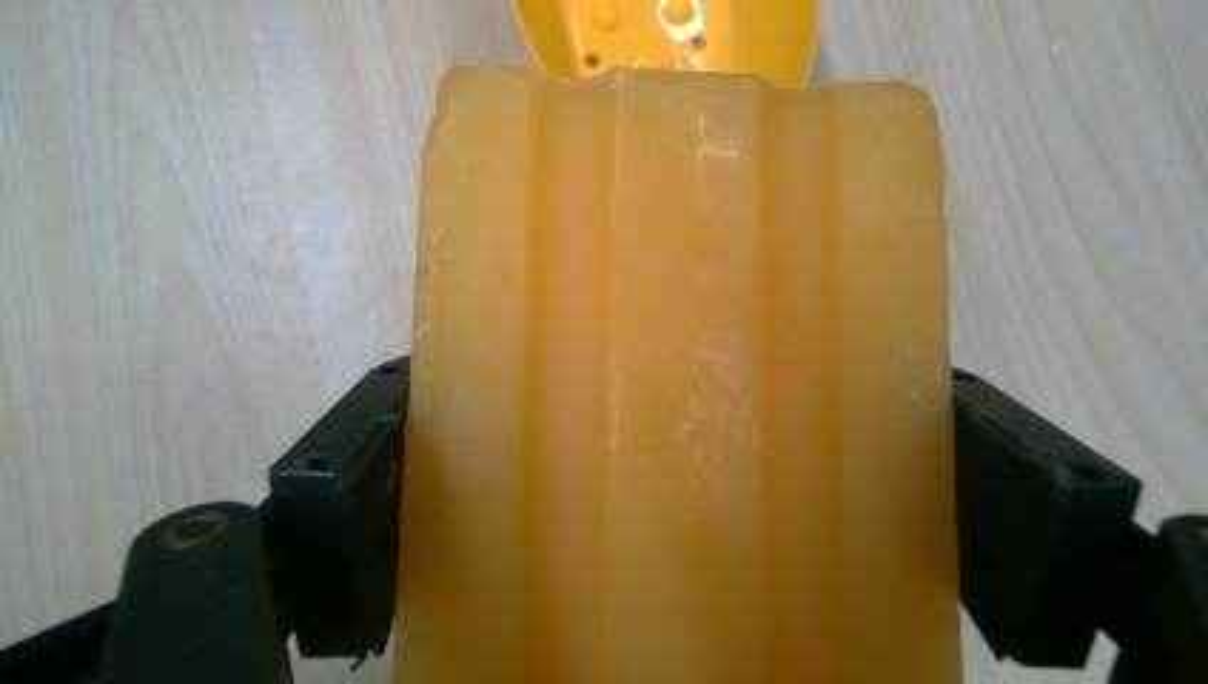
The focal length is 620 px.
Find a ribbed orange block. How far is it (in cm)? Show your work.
Position in the image: (676, 386)
Endpoints: (411, 376), (950, 376)
Span in pixels = 950 - 411 = 539 px
True span: about 6.7 cm
Distance = focal length * true span / span in pixels = 620 * 6.7 / 539 = 7.7 cm
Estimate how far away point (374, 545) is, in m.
0.070
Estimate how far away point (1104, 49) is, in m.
0.214
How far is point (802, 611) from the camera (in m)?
0.073
